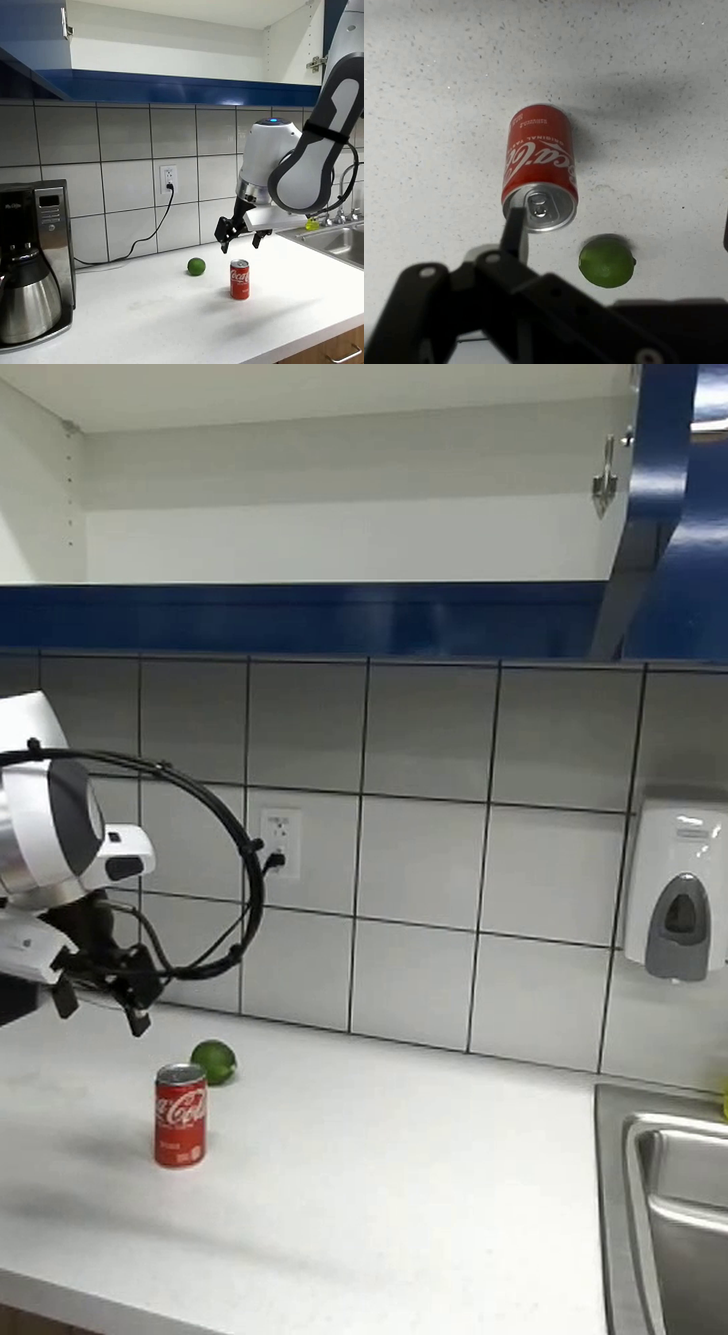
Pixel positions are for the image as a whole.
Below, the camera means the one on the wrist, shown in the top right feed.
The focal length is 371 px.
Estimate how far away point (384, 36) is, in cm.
28.0
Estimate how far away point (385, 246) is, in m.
0.453
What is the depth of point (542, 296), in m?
0.091
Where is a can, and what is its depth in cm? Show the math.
Location: (539, 147)
Endpoints: (505, 168), (574, 168)
Apparent size = 574 - 505 = 69 px
Actual size ~ 5.3 cm
Distance = focal length * actual size / apparent size = 371 * 5.3 / 69 = 28.5 cm
